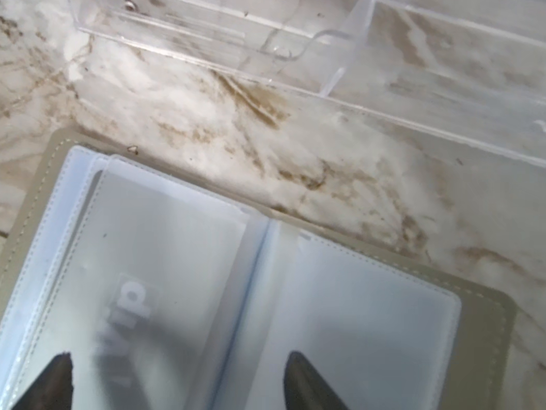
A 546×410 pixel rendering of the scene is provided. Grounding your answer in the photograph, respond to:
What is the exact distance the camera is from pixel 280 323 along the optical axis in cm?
12.8

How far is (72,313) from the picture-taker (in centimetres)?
10.8

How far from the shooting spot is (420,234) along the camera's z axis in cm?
14.4

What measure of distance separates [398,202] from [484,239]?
0.105 ft

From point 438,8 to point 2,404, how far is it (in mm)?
209

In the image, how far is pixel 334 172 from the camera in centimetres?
13.8

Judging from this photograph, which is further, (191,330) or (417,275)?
(417,275)

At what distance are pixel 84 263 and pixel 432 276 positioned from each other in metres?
0.123

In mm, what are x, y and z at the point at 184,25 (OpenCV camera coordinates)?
(-34, -65, 127)

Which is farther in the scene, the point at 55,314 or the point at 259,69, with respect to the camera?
the point at 259,69

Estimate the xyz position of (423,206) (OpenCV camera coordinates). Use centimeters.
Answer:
(5.1, 0.0, 14.5)

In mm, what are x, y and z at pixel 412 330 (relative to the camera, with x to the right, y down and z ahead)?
(45, 39, 140)

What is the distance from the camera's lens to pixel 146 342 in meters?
0.115

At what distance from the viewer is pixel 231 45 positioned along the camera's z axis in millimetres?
131

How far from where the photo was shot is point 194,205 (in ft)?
0.403

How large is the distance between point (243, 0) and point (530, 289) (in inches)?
5.58

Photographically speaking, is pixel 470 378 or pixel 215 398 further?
pixel 470 378

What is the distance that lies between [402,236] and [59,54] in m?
0.142

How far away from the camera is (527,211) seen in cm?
15.5

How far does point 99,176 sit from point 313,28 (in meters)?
0.098

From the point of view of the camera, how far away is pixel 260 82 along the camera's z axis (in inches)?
5.25
